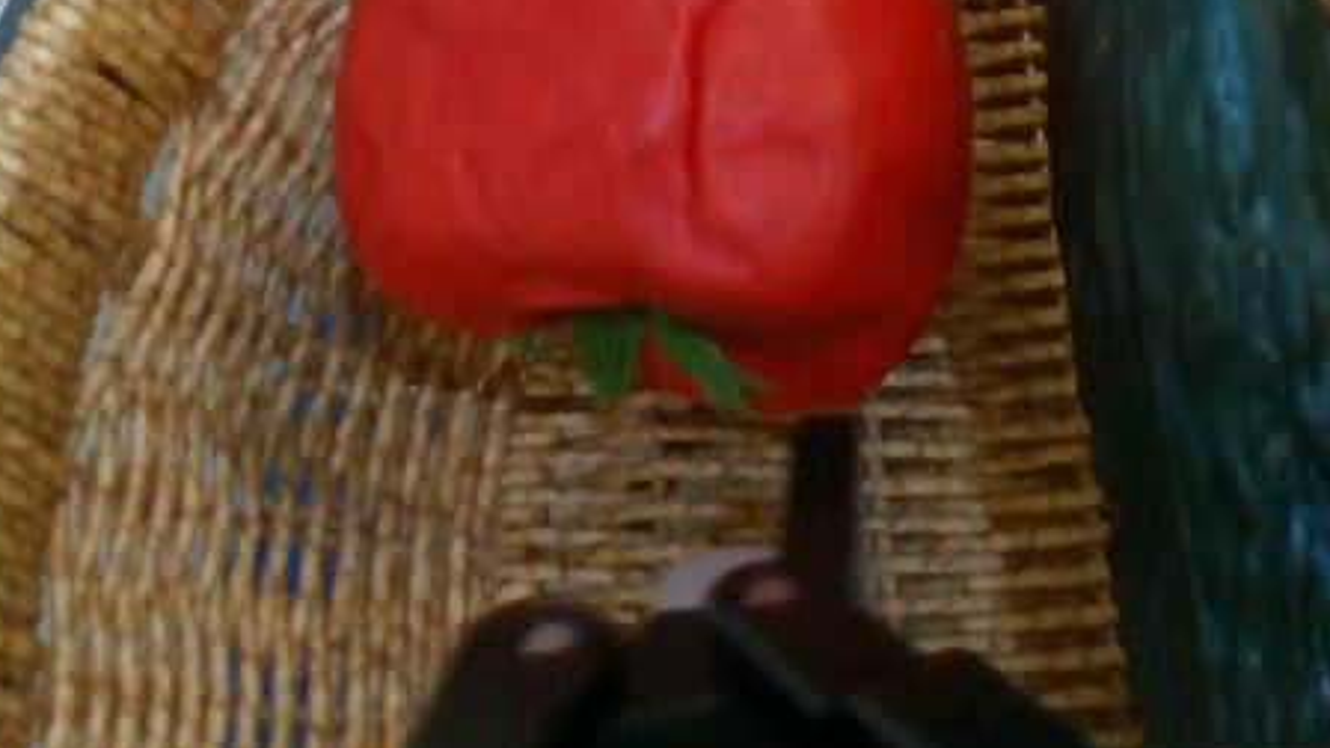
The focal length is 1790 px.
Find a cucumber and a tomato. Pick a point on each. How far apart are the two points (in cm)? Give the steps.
Cucumber: pixel (1278, 559), depth ≈ 18.4 cm
Tomato: pixel (657, 81), depth ≈ 19.4 cm
Difference across the image ≈ 8.1 cm
Depth difference = 19.4 - 18.4 = 1.0 cm
Straight-line distance = sqrt(difference across the image^2 + depth difference^2) = sqrt(8.1^2 + 1.0^2) = 8.2 cm
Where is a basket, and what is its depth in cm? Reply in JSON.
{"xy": [221, 500], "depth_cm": 22.5}
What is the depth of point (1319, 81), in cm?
19.4
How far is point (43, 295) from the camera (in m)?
0.201
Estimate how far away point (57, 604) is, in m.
0.202
